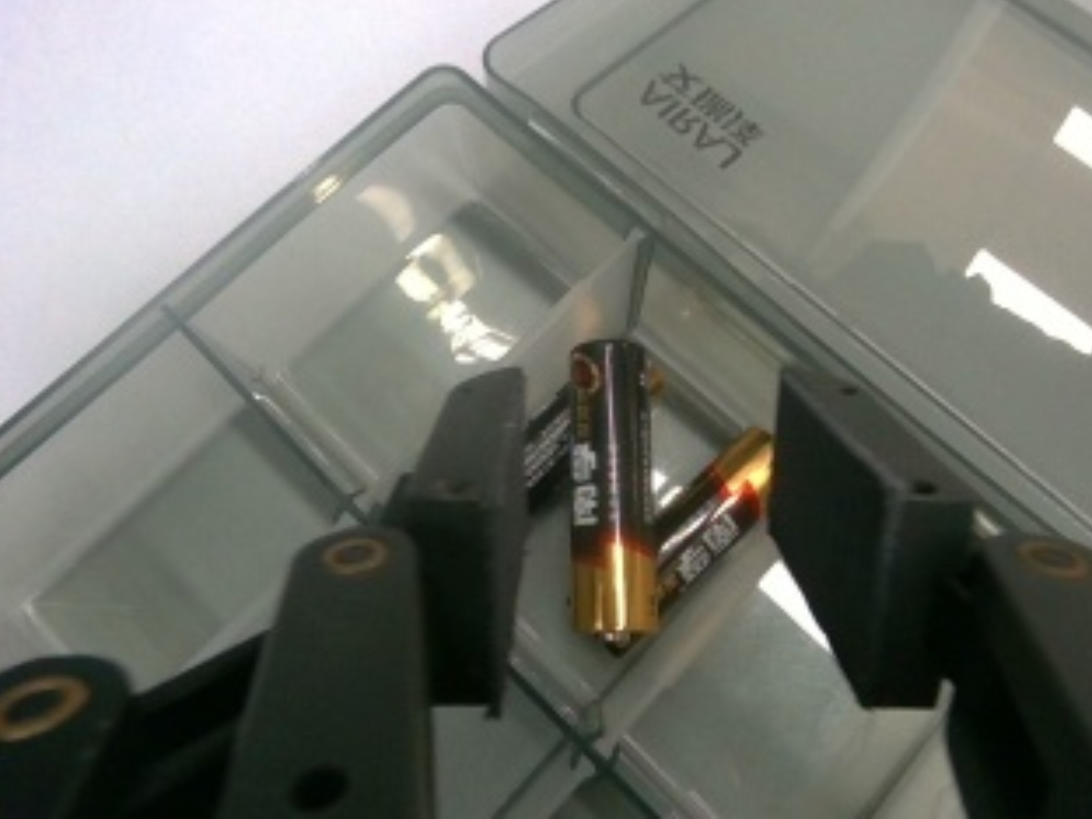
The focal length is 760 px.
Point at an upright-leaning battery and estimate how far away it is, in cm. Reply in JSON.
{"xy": [610, 488], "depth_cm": 13.2}
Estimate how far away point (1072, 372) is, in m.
0.161
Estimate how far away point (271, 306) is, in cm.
14.3
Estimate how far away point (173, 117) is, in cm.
18.0
